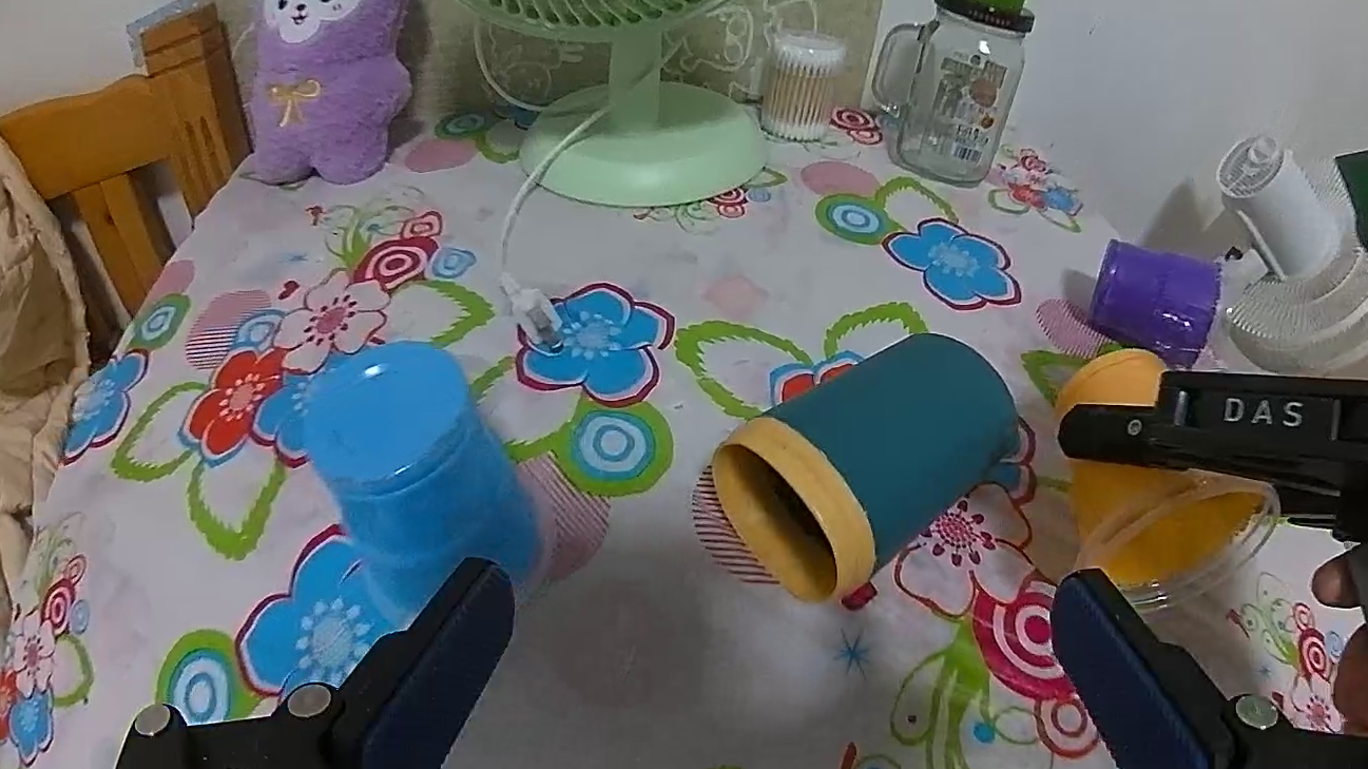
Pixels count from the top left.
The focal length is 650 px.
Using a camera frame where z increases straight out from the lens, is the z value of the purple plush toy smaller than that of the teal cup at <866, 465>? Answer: no
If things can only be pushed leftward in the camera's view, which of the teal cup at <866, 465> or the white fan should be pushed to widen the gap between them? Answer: the teal cup
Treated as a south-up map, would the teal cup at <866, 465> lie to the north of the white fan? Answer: yes
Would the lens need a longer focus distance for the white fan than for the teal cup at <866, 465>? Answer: yes
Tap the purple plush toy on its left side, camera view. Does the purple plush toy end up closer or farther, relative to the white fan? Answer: closer
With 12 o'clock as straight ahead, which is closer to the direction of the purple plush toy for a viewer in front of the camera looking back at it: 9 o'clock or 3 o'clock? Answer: 3 o'clock
